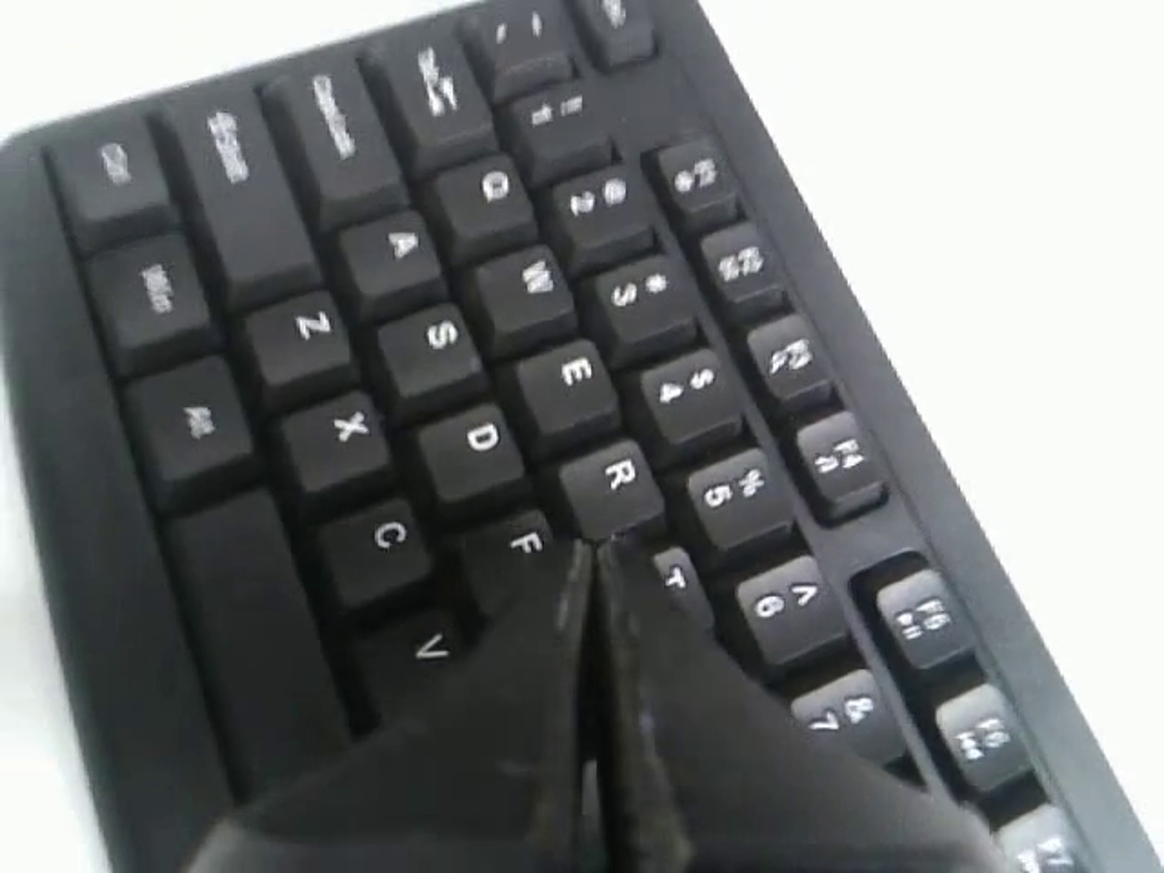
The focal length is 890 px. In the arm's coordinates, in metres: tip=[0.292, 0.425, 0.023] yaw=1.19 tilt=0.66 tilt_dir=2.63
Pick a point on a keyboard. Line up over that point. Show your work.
Keyboard: pixel (377, 308)
Spot straight below the gripper: (575, 655)
Offset right in the image ≈ -0.034 m
Offset up in the image ≈ 0.056 m
Image right, in the arm's axes = (cos(yaw), sin(yaw)) = (cos(1.19), sin(1.19)) = (0.372, 0.928)
Image up, in the arm's axes = (-sin(yaw), cos(yaw)) = (-0.928, 0.372)
Move = offset right · image right + offset up · image up = -0.034 · (0.372, 0.928) + 0.056 · (-0.928, 0.372) = (-0.065, -0.011) m
New position = tip + move = (0.292, 0.425) + (-0.065, -0.011) = (0.227, 0.414) m
Length of the move = √((-0.065)² + (-0.011)²) = 0.066 m
Lined up already (within 0.02 m)? 0.066 ≥ 0.02, so no
